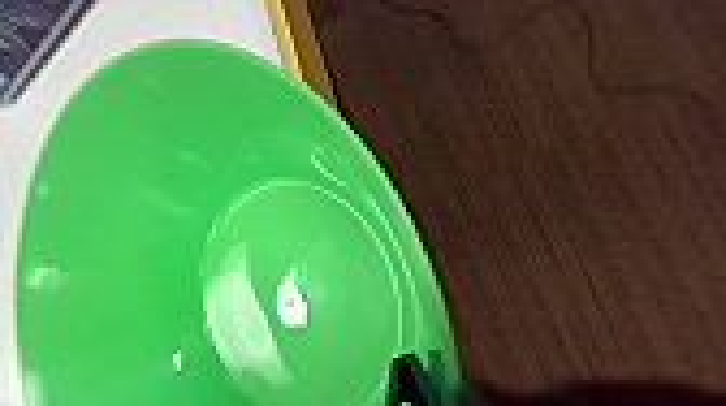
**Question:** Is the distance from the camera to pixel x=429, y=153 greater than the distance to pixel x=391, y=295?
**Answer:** yes

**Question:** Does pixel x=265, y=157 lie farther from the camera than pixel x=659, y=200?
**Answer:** no

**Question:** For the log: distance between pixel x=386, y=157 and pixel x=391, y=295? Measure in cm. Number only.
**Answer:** 91.8

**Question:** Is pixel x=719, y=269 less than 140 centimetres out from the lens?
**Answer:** yes

